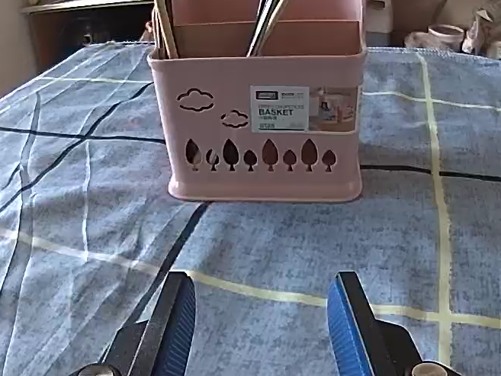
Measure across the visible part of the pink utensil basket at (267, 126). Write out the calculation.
Real size ≈ 13.6 cm
Opposite edges: (156, 93), (360, 93)
Apparent size = 360 − 156 = 204 px
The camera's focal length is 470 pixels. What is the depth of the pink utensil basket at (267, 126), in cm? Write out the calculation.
Distance = focal length × real size / apparent size = 470 × 13.6 / 204 = 31.3 cm
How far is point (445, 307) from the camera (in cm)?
23.7
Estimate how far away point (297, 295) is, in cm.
25.7
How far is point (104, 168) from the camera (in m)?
0.39
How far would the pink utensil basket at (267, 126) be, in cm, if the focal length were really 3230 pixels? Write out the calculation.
Distance = focal length × real size / apparent size = 3230 × 13.6 / 204 = 215.3 cm
